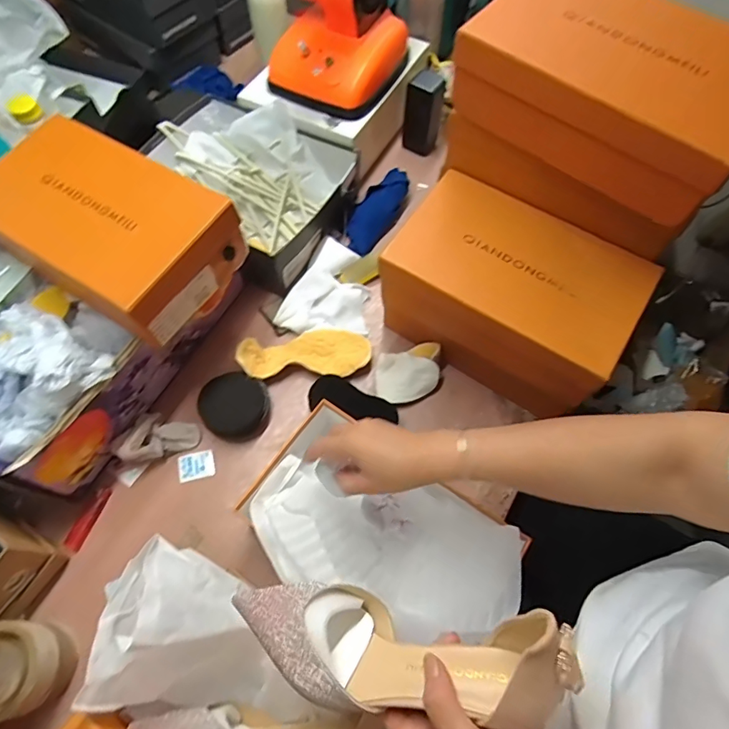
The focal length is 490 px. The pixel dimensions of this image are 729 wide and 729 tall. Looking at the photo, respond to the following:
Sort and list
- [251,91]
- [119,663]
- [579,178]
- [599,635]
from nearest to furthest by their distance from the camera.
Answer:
[599,635] → [119,663] → [579,178] → [251,91]

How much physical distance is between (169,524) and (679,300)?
118.2cm

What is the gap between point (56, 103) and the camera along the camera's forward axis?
842 mm

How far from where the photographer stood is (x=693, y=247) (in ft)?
3.404

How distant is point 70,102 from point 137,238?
0.534 m

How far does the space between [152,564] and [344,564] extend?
0.194 m

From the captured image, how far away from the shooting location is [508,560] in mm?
523

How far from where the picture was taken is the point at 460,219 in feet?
1.954

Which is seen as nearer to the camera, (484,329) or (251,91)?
(484,329)

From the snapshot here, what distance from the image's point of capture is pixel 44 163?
57.4cm

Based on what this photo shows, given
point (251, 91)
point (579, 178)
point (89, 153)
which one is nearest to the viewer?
point (579, 178)

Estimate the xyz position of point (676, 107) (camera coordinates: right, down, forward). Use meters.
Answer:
(0.324, -0.267, 0.504)

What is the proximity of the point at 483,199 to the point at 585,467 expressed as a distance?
353mm

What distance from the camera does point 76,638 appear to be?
1.813ft

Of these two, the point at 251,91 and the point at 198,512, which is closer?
the point at 198,512

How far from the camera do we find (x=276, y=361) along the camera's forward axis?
0.700 meters

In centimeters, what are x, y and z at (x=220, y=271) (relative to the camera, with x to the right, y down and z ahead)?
(-17.4, -11.3, 58.7)

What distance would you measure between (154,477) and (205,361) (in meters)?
0.182

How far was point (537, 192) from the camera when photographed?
1.909ft

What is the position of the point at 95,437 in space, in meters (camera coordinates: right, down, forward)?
(-0.333, 0.091, 0.602)

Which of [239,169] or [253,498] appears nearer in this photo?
[253,498]

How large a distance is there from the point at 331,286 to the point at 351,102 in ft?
0.983

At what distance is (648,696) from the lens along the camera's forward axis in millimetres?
310
